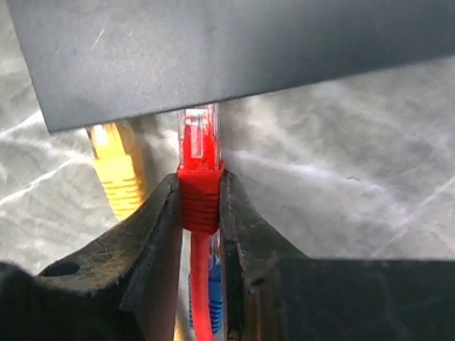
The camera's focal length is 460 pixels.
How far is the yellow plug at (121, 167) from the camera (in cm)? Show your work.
Real span ≈ 1.4 cm
Edge pixels: (99, 176), (141, 160)
Span in the image = √((141 - 99)² + (176 - 160)²) = 45 px
Distance = focal length × real span / span in the image = 460 × 1.4 / 45 = 14.3 cm
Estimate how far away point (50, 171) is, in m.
0.166
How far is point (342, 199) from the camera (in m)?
0.146
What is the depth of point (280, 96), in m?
0.141
